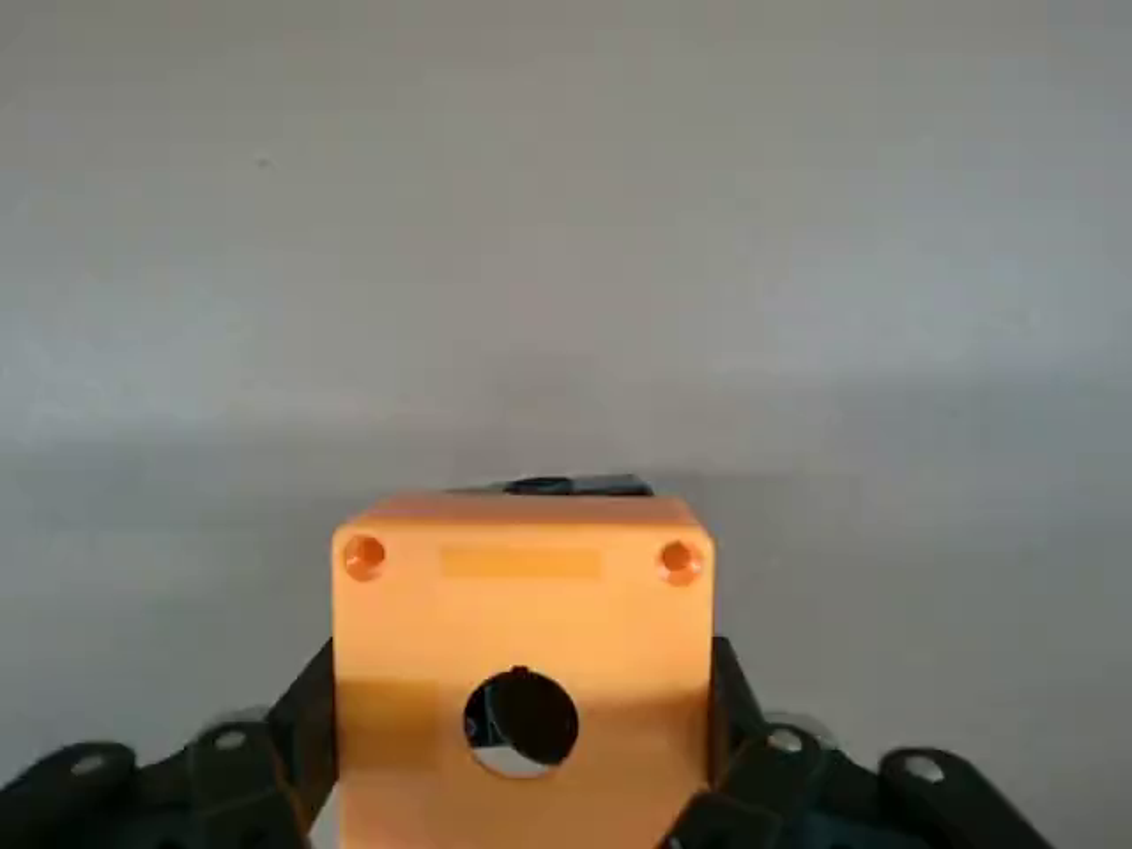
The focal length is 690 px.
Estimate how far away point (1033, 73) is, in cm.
23.0
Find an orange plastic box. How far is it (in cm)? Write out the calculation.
Pixel: (457, 588)
Endpoints: (336, 671), (708, 671)
Apparent size = 708 - 336 = 372 px
Real size ≈ 6.8 cm
Distance = focal length × real size / apparent size = 690 × 6.8 / 372 = 12.6 cm
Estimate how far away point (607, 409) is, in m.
0.23
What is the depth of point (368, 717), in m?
0.13
